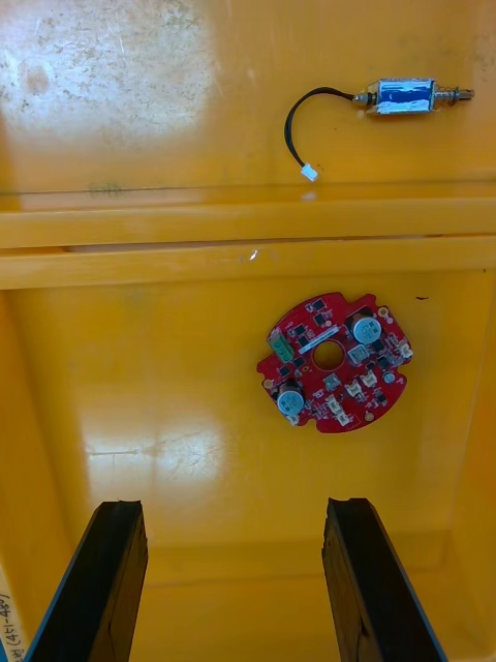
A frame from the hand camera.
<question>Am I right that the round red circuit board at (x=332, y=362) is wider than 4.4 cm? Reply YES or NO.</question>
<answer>YES.</answer>
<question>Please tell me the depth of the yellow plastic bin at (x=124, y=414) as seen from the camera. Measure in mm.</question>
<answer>274 mm from the camera.</answer>
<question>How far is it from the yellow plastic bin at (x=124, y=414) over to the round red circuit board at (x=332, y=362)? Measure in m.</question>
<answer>Around 0.143 m, point to point.</answer>
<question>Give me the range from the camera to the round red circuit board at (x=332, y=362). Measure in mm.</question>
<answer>Its depth is about 262 mm.</answer>
